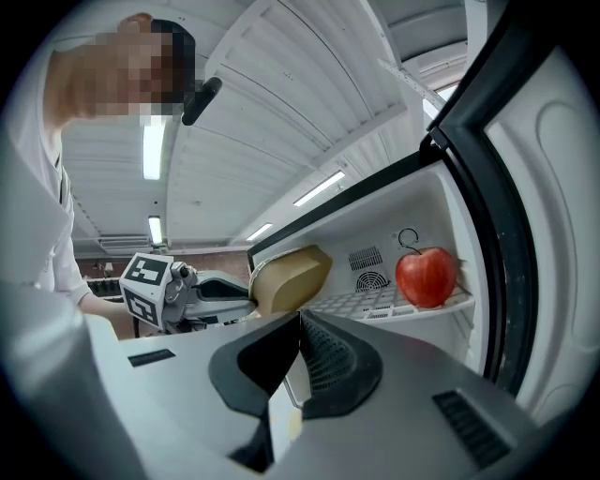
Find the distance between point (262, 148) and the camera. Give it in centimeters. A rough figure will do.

176 centimeters

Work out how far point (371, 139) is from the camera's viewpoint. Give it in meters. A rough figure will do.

2.01 meters

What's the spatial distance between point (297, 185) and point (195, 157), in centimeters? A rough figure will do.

173 centimeters

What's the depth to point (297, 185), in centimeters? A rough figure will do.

257 centimeters

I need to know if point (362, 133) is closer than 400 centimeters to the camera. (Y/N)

Y

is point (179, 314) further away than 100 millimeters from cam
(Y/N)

Y

